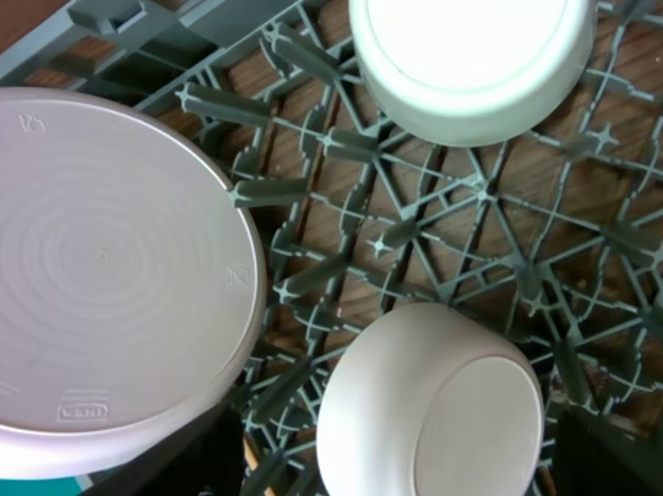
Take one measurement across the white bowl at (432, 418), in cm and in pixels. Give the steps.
Actual span ≈ 10.6 cm
Edge pixels: (320, 412), (542, 412)
Span in the image = 542 - 320 = 222 px
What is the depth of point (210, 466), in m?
0.080
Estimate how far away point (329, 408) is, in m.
0.210
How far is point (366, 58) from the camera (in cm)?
20.2
